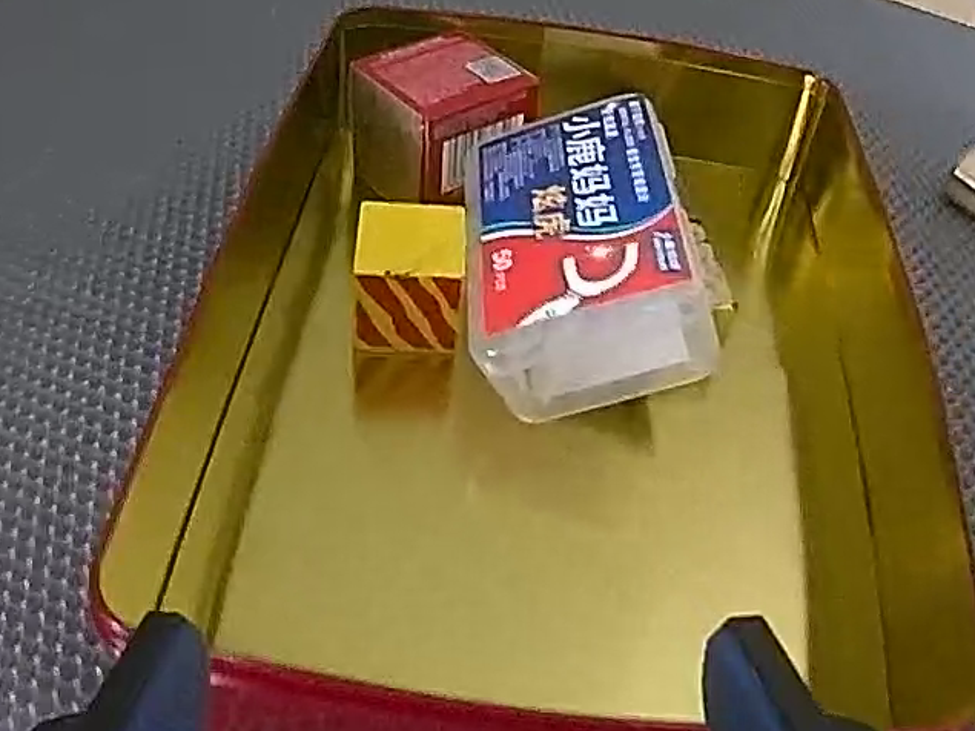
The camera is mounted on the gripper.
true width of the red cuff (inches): Not visible
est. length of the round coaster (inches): Round coaster not visible
pixel of the yellow striped cube: (410, 281)
dental floss box pixel: (584, 251)
